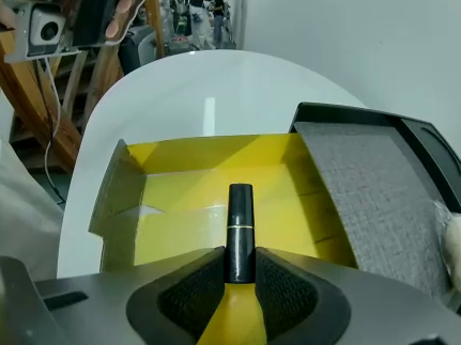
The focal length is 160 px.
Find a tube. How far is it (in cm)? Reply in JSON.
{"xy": [239, 220], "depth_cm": 12.3}
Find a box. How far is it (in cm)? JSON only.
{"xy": [168, 181], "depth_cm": 15.4}
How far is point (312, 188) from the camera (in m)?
0.16
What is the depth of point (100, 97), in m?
0.91
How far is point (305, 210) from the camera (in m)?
0.14
